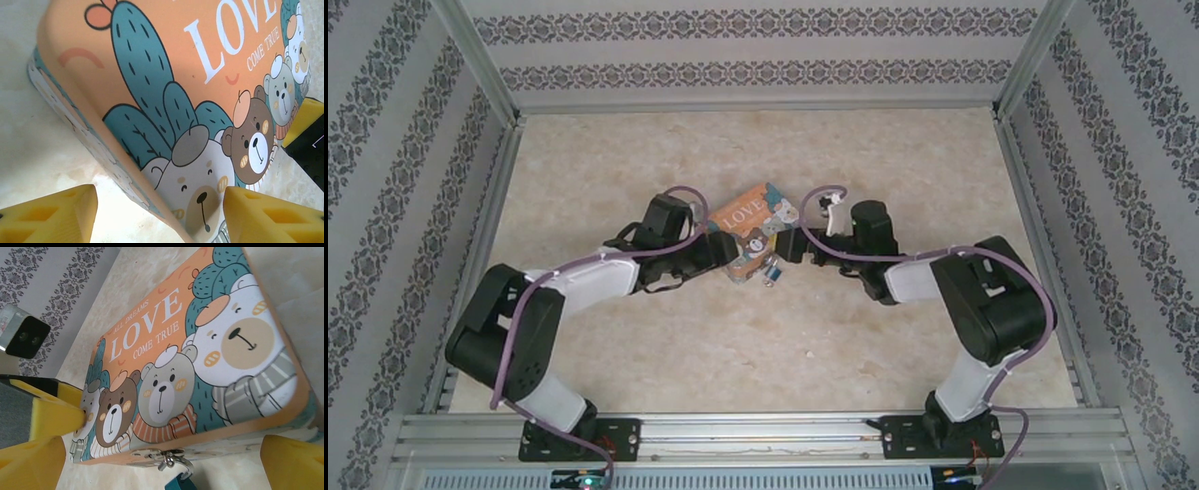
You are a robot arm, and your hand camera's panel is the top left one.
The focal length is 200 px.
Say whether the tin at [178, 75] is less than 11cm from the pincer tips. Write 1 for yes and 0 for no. 1
